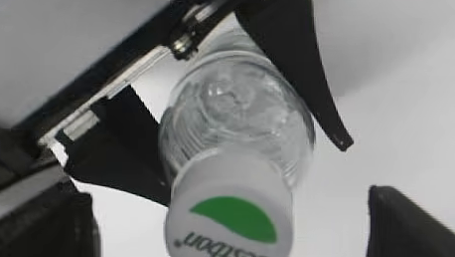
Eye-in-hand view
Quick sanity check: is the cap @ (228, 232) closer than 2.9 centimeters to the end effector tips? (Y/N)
Y.

